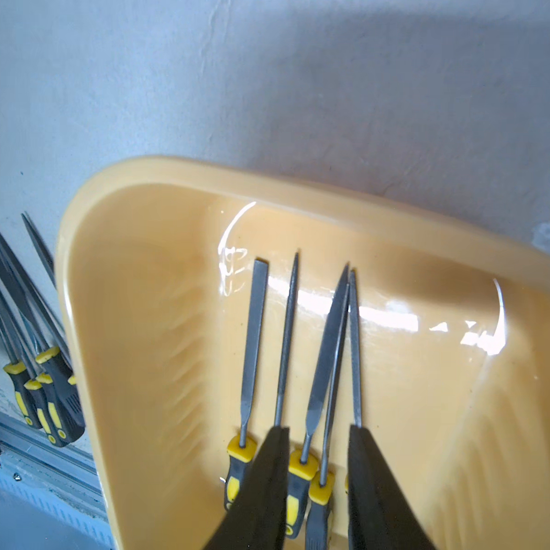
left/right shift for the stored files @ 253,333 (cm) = left by 3.5
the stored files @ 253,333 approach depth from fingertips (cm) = 6.7
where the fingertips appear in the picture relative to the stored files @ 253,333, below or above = below
